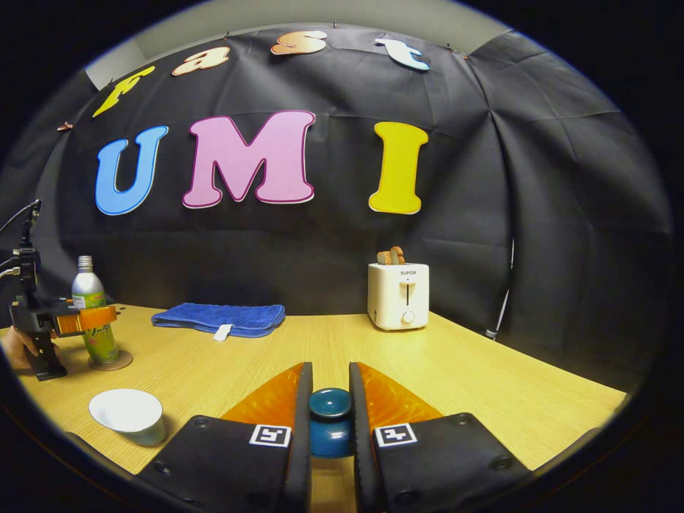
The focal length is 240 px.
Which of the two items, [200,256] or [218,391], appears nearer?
[218,391]

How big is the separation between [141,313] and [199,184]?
492mm

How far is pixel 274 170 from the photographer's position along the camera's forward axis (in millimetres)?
571

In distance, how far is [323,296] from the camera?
0.69m

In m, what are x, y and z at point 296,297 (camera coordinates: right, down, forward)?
(-0.135, 0.138, 0.672)

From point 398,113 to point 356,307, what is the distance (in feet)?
2.26

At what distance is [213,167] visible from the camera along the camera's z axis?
53.3 centimetres

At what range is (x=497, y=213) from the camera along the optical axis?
538 mm

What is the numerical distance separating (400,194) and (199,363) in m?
0.65

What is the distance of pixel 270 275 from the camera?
2.107ft

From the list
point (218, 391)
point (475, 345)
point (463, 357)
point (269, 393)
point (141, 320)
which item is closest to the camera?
point (269, 393)

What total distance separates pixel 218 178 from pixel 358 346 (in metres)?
0.59

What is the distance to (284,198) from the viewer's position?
1.955 feet

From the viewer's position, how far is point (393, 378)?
0.28 metres

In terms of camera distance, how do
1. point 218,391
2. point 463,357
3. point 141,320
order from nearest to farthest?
1. point 218,391
2. point 463,357
3. point 141,320

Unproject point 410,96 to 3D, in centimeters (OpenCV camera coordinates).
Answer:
(22.1, -56.4, 54.2)

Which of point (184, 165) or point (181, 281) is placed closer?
point (184, 165)

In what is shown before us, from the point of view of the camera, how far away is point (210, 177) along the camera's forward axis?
21.14 inches

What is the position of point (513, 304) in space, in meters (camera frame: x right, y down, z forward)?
(0.440, 0.134, 0.469)

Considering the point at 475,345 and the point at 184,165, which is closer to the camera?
the point at 475,345

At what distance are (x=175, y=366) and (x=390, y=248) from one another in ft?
2.06

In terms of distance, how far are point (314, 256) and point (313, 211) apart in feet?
0.47

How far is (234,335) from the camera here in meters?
0.47
